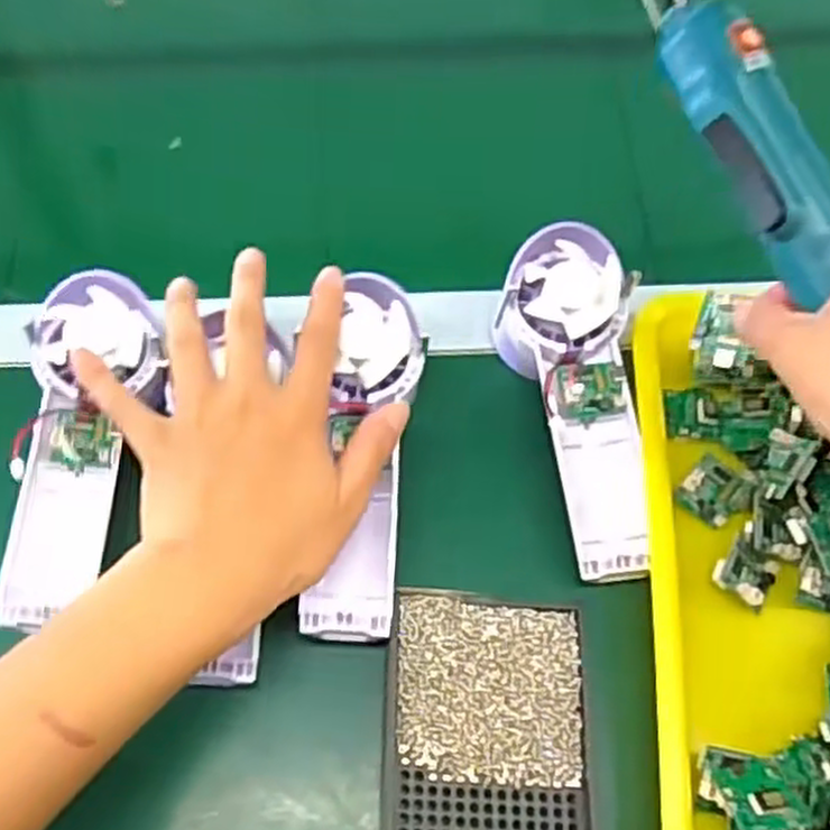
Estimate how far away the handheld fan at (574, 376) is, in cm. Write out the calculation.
Endpoints: (568, 220), (590, 584)
Physical size ≈ 18.6 cm
Size in pixels = √((590 − 568)² + (584 − 220)²) = 365 px
Focal length ≈ 840 px
Distance from the camera = focal length × physical size ÷ size in pixels = 840 × 18.6 ÷ 365 = 42.8 cm
